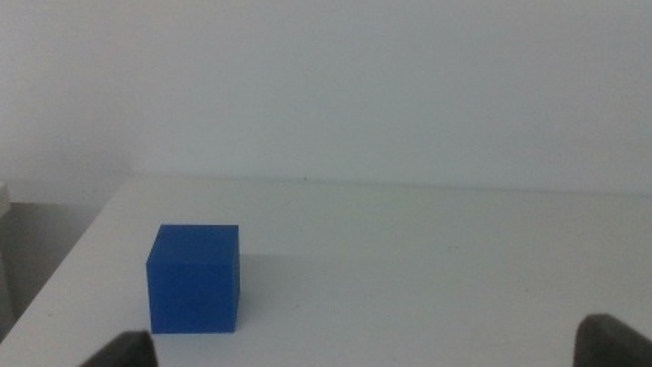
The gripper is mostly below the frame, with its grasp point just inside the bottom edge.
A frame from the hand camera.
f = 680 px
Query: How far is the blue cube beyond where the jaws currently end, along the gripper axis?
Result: Roughly 27.1 centimetres ahead of the tips.
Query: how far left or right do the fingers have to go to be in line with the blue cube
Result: Probably 10.0 centimetres left.
